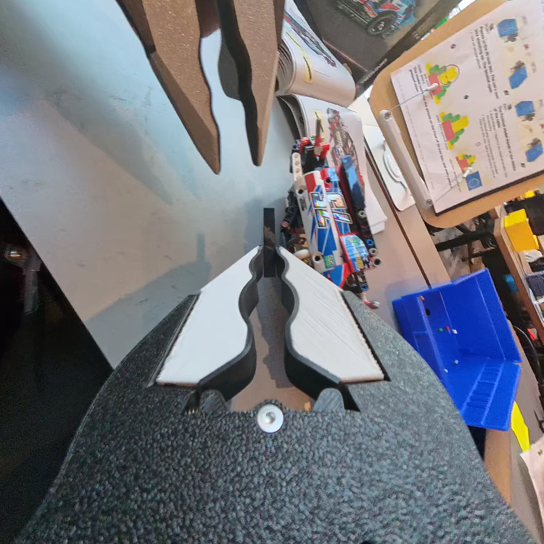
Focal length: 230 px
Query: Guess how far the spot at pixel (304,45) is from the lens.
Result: 0.372 m.
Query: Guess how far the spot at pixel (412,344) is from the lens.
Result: 0.391 m.
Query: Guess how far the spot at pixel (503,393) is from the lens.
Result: 0.393 m.
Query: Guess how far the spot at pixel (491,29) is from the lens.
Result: 0.384 m.
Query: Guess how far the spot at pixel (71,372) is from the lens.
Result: 0.202 m.
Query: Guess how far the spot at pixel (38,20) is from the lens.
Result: 0.185 m.
